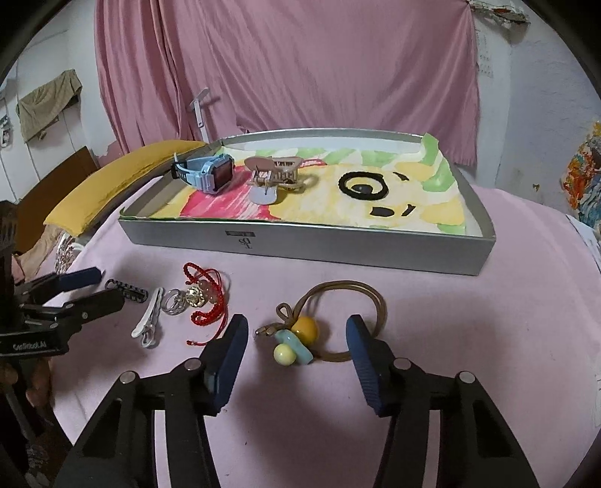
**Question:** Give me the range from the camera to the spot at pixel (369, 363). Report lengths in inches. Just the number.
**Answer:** 3.0

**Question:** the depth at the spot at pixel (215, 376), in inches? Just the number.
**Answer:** 2.8

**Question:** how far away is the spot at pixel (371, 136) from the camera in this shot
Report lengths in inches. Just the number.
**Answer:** 11.9

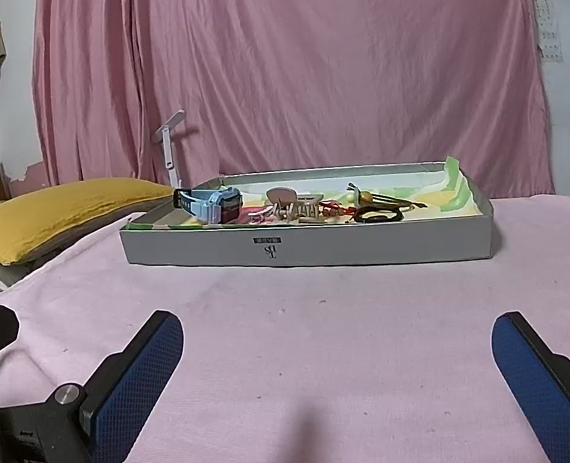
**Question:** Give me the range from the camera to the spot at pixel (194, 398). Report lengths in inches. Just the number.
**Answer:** 6.9

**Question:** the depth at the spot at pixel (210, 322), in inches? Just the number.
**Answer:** 9.7

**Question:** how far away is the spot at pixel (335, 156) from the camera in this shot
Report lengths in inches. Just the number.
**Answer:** 54.0

